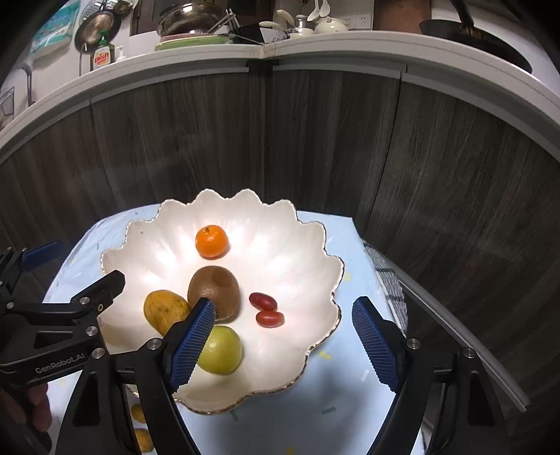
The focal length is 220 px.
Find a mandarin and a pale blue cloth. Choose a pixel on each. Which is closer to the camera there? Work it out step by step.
Mandarin: pixel (211, 241), depth ≈ 27.4 cm
Pale blue cloth: pixel (336, 413), depth ≈ 15.1 cm
Compare the depths: 15.1 < 27.4
Closer: pale blue cloth
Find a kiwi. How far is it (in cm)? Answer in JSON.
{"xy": [214, 292], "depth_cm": 19.7}
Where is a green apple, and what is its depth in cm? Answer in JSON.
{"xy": [220, 350], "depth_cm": 15.8}
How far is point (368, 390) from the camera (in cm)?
16.5
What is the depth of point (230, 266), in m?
0.283
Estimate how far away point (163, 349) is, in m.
0.068
